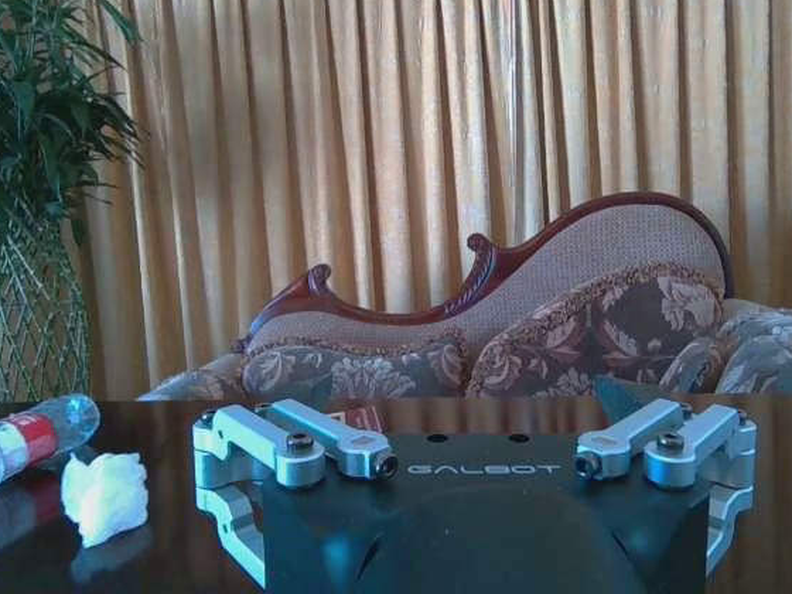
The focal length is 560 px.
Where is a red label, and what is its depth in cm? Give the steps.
Pixel: (37, 430)
Edge pixels: (25, 414), (46, 457)
Size in pixels = √((46 - 25)² + (457 - 414)²) = 48 px
Physical size ≈ 4.9 cm
Depth = focal length × physical size / size in pixels = 560 × 4.9 / 48 = 57.2 cm
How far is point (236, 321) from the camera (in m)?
2.636
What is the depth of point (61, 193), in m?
1.940
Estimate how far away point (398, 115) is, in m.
2.416
